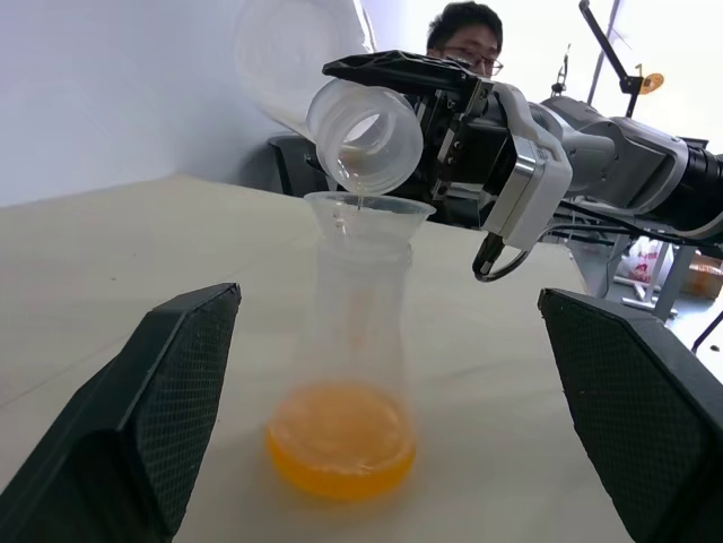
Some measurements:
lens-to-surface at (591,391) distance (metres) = 0.08
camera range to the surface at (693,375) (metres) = 0.06
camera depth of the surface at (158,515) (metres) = 0.06
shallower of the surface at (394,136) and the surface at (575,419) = surface at (575,419)
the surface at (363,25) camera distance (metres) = 0.25
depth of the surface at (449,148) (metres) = 0.22
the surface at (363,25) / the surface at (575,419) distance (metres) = 0.24
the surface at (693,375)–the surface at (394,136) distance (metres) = 0.17
